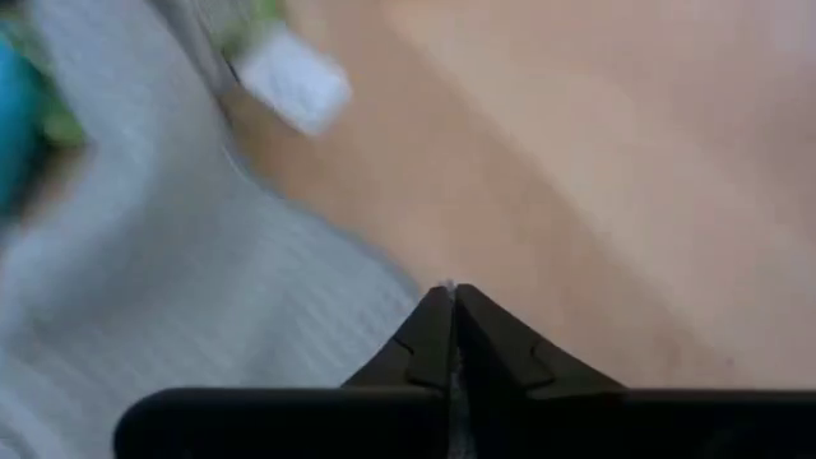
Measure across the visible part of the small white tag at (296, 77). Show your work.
True size: about 4.0 cm
Opposite edges: (272, 108), (317, 52)
Size in the image = sqrt((317 - 272)^2 + (108 - 52)^2) = 72 px
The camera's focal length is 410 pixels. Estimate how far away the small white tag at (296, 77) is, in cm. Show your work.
Depth = focal length * true size / size in the image = 410 * 4.0 / 72 = 22.8 cm
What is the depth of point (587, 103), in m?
0.161
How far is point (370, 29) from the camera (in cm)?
22.0
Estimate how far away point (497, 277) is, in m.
0.140
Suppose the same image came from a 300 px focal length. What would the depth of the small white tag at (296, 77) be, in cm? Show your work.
Depth = focal length * true size / size in the image = 300 * 4.0 / 72 = 16.7 cm
